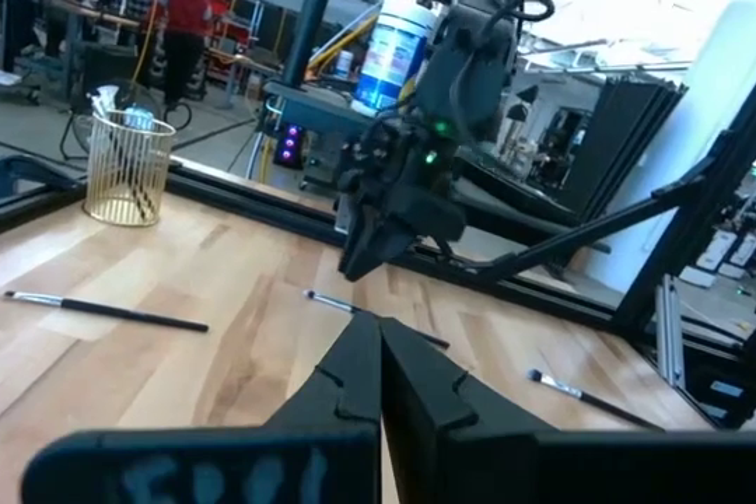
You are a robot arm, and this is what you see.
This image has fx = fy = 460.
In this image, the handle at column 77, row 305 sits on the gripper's left.
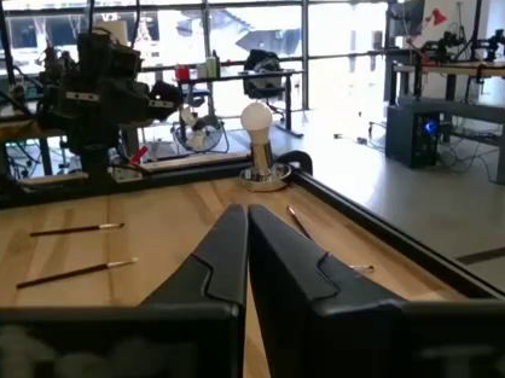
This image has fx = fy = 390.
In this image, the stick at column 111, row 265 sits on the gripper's left.
